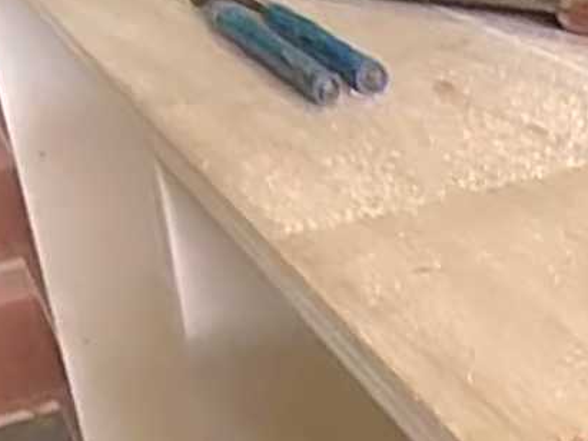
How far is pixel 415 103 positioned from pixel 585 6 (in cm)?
12.8

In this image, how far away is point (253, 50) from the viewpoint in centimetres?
53.5

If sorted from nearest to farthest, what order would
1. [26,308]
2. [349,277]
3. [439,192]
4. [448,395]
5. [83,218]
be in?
[448,395] < [349,277] < [439,192] < [83,218] < [26,308]

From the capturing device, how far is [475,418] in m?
0.256

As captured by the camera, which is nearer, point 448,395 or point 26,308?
point 448,395

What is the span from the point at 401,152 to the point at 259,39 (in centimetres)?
15.6

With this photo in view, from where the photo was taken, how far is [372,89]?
481 millimetres

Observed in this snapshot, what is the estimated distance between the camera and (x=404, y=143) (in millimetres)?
422

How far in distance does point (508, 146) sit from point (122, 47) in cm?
25.2

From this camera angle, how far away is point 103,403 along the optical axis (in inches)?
52.83

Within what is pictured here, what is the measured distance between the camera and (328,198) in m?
0.383

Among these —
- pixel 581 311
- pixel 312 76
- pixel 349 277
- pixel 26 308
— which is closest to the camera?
pixel 581 311

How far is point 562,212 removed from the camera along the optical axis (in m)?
0.356

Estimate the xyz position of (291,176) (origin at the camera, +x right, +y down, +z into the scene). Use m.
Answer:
(-0.001, -0.017, 0.402)

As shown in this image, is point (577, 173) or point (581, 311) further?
point (577, 173)

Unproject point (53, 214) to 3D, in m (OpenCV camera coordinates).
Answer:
(-0.284, -0.007, 1.241)

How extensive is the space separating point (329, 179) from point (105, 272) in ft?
3.058

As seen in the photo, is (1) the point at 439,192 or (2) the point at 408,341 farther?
(1) the point at 439,192

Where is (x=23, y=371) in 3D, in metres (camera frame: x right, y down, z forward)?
(-0.467, 0.262, 1.800)

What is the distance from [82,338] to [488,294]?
41.90 inches

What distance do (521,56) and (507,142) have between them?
0.369 ft

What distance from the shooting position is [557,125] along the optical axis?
0.429 meters

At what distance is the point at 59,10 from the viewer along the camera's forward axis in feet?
2.149
